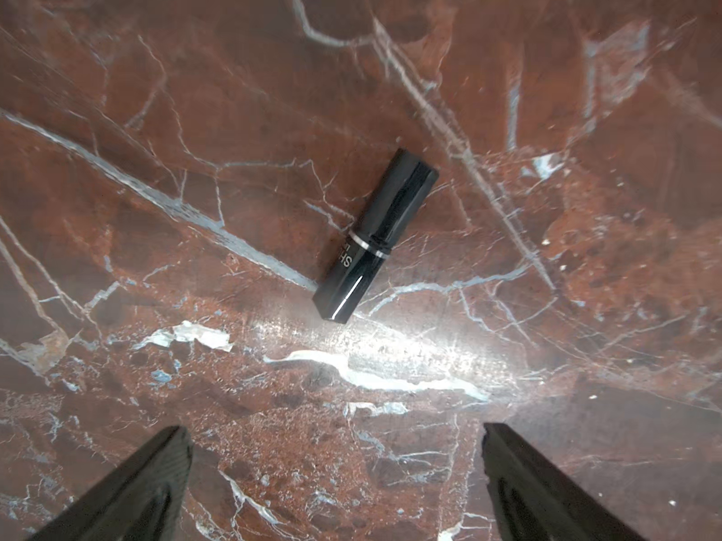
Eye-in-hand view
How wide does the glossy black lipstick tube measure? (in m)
0.019 meters
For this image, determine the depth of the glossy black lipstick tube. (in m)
0.126 meters
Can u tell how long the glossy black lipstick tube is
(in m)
0.078 meters
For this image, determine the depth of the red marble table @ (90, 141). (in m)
0.137 meters
